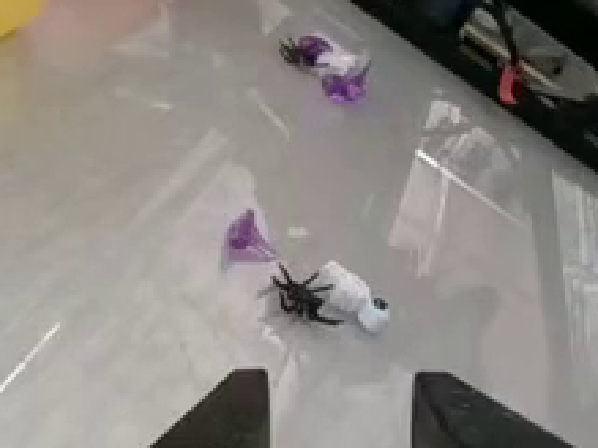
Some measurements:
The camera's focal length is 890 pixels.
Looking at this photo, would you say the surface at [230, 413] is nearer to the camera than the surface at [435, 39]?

Yes

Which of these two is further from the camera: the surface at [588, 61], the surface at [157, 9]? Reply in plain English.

The surface at [588, 61] lies farther out.

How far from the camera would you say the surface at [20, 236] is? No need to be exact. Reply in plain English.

30 centimeters.

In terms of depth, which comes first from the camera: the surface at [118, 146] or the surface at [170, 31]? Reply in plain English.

The surface at [118, 146], I think.

